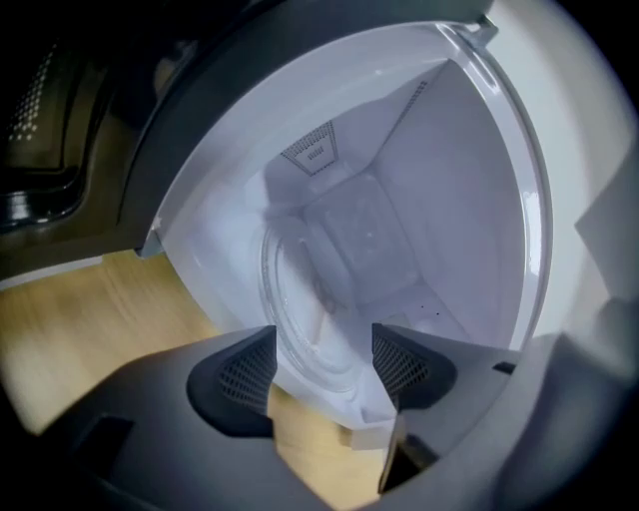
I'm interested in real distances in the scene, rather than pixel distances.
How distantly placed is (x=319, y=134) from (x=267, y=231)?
4.43 inches

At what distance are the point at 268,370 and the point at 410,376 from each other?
7.9cm

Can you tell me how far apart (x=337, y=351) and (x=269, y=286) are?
0.444 ft

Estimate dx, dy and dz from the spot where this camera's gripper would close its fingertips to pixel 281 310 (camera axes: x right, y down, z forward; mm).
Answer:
(-44, -3, 16)

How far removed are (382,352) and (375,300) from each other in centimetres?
28.8

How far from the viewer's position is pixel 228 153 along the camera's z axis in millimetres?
52

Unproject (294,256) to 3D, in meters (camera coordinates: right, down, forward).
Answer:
(-0.035, 0.004, 0.191)

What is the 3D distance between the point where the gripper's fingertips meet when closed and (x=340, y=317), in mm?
143

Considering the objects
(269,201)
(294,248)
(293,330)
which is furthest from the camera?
(294,248)

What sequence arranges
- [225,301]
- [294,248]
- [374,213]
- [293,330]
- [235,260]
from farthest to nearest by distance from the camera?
1. [374,213]
2. [294,248]
3. [293,330]
4. [235,260]
5. [225,301]

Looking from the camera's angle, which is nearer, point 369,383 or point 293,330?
point 293,330

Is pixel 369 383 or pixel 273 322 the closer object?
pixel 273 322

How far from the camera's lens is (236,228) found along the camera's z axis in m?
0.115

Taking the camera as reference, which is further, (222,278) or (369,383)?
(369,383)

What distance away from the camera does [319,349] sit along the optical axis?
0.147 metres

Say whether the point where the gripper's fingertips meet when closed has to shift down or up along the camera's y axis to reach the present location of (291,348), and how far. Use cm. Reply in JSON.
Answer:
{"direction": "down", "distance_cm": 2.5}

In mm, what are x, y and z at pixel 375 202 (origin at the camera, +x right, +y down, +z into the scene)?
(110, -105, 285)

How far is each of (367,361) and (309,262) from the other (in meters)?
0.195

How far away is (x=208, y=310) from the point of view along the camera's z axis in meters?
0.086

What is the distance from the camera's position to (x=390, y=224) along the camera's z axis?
29.3 cm

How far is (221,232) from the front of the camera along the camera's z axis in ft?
0.325

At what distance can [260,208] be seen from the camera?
0.148 m

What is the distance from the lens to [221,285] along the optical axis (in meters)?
0.086

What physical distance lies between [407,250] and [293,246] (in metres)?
0.244

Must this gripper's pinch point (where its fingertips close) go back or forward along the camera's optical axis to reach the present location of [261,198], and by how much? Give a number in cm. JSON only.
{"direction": "forward", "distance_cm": 3.3}

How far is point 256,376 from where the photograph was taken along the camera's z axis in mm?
64

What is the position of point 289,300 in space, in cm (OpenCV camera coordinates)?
(-3.2, 4.6, 14.3)
